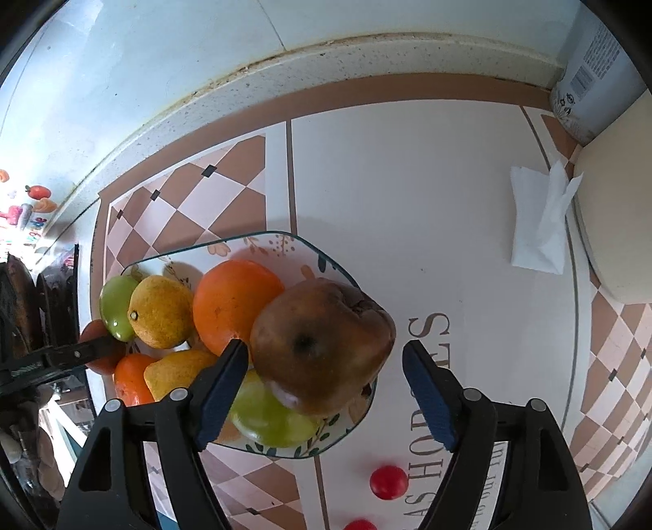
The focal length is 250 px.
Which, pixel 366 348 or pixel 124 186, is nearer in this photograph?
pixel 366 348

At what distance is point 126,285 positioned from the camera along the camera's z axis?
171 millimetres

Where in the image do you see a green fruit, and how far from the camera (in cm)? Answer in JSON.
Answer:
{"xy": [269, 424], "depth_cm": 12.1}

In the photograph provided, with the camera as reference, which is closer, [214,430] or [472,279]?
[214,430]

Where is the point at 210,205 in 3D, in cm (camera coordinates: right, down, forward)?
(-10.3, -6.4, 20.4)

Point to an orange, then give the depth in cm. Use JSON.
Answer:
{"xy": [236, 302], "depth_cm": 12.8}

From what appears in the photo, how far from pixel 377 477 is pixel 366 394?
8.0cm

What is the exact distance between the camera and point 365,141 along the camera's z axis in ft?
0.573

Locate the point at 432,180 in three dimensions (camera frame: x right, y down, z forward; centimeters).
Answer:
(7.8, -7.0, 16.1)

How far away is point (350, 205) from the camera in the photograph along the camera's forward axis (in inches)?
6.85

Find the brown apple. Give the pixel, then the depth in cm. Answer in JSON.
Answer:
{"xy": [322, 347], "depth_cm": 8.2}

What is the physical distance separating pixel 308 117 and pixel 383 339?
19.3 cm

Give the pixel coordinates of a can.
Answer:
(591, 73)

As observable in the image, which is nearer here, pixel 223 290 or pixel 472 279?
pixel 223 290

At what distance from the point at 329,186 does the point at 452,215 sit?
92mm

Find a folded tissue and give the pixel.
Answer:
(538, 220)

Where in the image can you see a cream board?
[620,228]

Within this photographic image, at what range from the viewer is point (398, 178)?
16.7cm

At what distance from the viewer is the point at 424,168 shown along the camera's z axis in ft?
0.535

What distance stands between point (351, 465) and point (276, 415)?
0.098 meters

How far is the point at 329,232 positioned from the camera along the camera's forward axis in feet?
0.579

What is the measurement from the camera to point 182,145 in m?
0.219

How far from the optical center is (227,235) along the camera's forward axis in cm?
19.7
